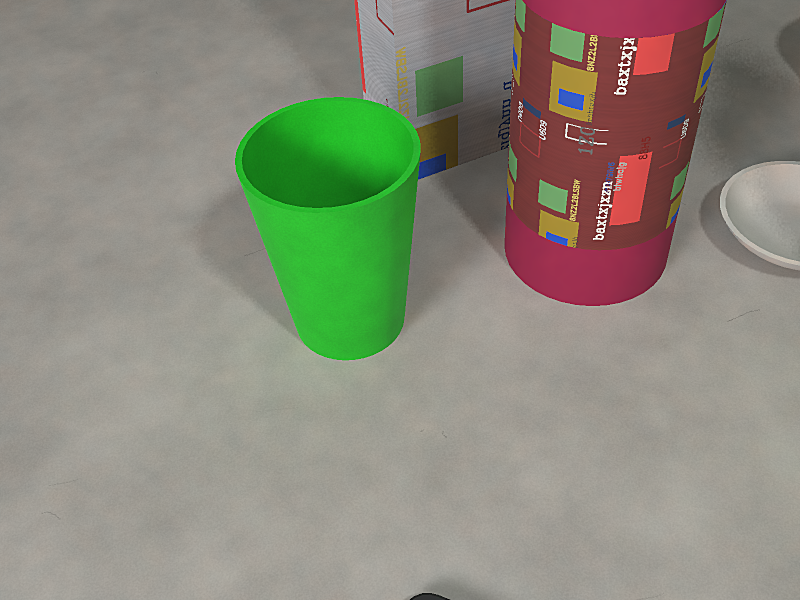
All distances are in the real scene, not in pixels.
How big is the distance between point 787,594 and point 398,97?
1.007 ft

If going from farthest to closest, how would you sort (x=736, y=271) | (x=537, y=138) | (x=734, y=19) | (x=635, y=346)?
(x=734, y=19)
(x=736, y=271)
(x=635, y=346)
(x=537, y=138)

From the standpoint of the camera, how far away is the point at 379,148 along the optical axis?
42.8 cm

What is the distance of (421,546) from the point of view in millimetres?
383

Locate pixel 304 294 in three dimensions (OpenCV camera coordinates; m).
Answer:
(-0.044, -0.003, 0.416)

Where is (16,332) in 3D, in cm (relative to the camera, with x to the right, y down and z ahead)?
(-20.1, 1.7, 47.8)

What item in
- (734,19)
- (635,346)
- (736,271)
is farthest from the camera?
(734,19)

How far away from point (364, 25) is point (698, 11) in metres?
0.206

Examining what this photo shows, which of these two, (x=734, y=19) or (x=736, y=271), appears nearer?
(x=736, y=271)

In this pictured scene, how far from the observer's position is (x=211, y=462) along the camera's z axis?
1.367ft

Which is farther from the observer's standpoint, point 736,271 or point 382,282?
point 736,271

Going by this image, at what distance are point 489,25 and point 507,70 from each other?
0.035 metres

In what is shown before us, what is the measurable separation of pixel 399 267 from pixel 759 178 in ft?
0.748

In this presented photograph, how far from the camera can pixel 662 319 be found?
1.515 ft

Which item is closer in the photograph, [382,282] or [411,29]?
[382,282]

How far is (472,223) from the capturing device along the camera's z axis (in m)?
0.518

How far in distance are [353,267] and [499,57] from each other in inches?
7.25

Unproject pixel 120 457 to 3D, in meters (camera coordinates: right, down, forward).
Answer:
(-0.129, 0.073, 0.421)

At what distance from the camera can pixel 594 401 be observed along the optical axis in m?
0.429

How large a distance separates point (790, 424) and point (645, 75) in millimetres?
173

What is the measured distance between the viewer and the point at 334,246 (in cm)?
38.4

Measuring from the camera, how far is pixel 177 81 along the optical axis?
0.632m

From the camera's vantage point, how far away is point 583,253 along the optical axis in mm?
444
